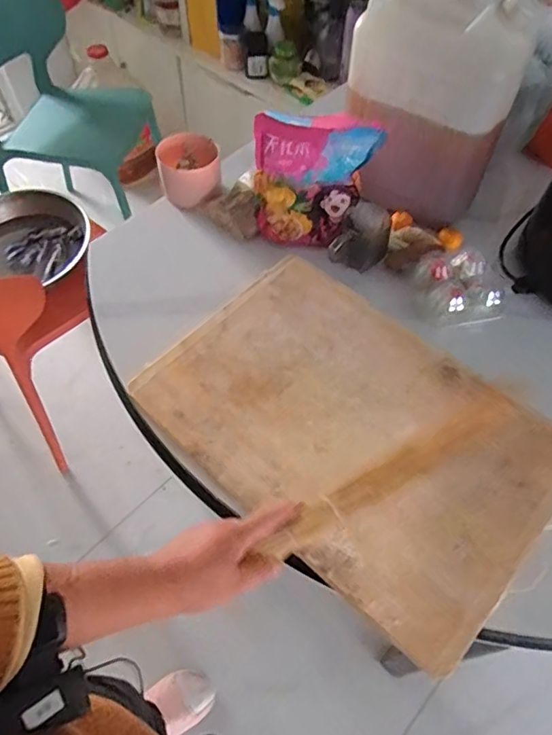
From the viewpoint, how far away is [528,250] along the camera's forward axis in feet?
2.594

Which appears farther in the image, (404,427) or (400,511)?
(404,427)

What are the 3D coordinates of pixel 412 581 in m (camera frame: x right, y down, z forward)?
(0.143, 0.225, 0.562)

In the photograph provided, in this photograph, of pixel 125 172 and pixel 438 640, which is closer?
pixel 438 640

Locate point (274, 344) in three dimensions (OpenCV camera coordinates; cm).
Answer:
(-0.2, -3.2, 72.6)

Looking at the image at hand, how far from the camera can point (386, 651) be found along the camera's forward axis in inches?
44.84

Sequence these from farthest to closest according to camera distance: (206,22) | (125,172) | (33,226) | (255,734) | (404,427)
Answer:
(125,172), (206,22), (33,226), (255,734), (404,427)

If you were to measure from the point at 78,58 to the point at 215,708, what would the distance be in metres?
1.857

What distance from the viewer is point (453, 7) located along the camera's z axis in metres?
0.676

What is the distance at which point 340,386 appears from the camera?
2.263 ft

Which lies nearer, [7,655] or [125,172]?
[7,655]

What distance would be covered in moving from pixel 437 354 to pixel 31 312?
74.2cm

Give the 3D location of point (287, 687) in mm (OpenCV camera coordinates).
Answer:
(24, 679, 1135)

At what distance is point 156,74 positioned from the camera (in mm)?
1736

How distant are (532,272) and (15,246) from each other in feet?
3.463

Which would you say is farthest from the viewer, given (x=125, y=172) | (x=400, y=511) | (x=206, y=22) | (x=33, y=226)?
(x=125, y=172)

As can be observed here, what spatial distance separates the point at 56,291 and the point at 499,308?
0.868 m

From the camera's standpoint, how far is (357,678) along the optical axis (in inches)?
44.52

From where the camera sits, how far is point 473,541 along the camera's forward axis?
580 millimetres

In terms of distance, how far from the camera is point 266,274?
0.790 m

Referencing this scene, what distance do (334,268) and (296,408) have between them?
9.26 inches

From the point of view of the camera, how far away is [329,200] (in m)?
0.795

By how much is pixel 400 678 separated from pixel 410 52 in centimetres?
115.9
